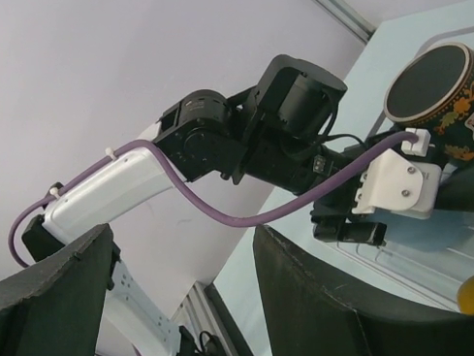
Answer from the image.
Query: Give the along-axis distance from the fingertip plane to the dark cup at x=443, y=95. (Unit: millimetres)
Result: Roughly 237 millimetres
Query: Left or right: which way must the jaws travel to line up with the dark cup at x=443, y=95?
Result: Right
